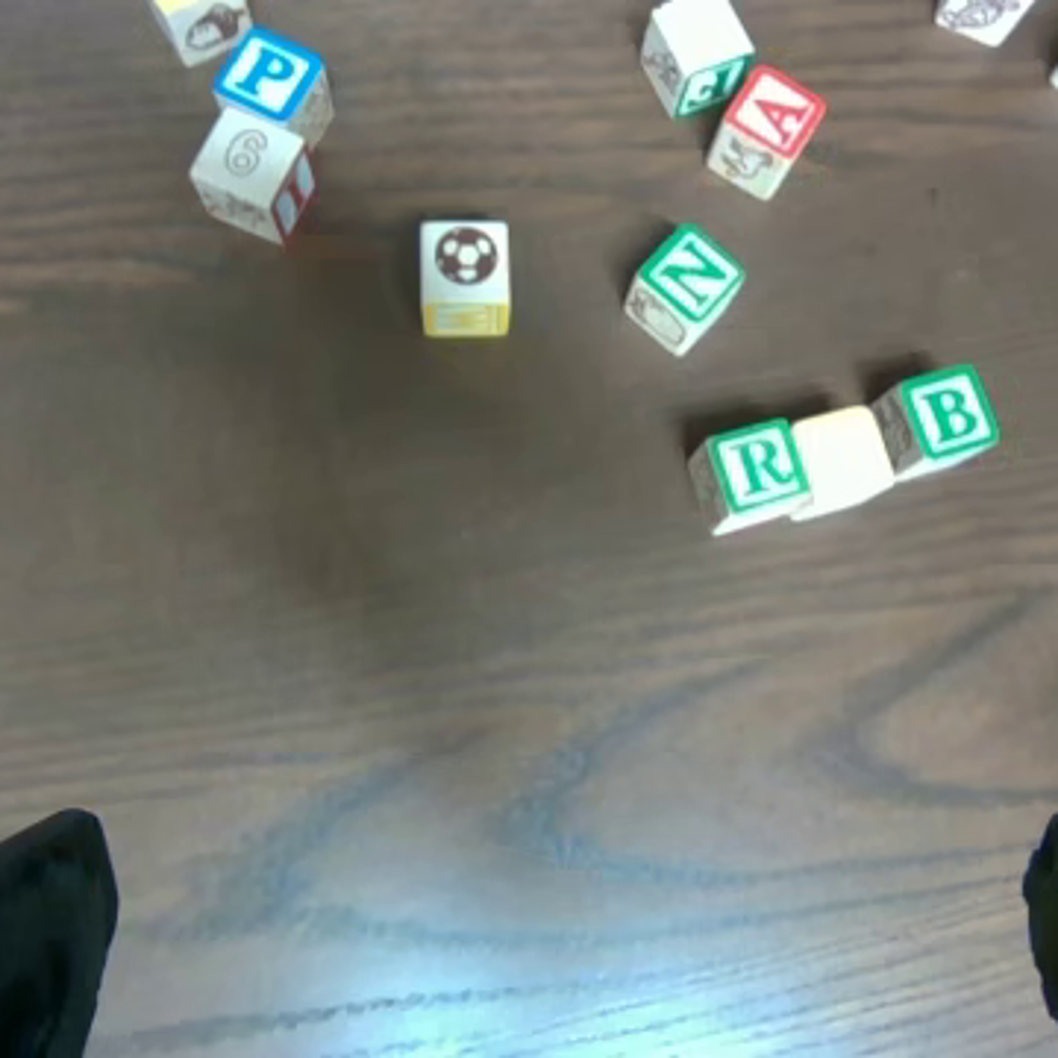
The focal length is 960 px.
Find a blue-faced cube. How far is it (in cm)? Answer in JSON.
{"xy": [271, 83], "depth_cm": 33.0}
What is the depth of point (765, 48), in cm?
38.8
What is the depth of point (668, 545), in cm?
34.4
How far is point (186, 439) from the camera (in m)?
0.334
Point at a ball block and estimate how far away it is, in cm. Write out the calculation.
Position in the image: (459, 245)
Edges: (465, 221), (465, 336)
Apparent span = 336 - 221 = 115 px
Real span ≈ 3.9 cm
Depth = focal length · real span / apparent span = 960 · 3.9 / 115 = 32.6 cm
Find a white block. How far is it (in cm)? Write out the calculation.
Position in the image: (251, 174)
Edges: (230, 224), (278, 130)
Apparent span = √((278 - 230)² + (224 - 130)²) = 106 px
Real span ≈ 3.7 cm
Depth = focal length · real span / apparent span = 960 · 3.7 / 106 = 33.5 cm
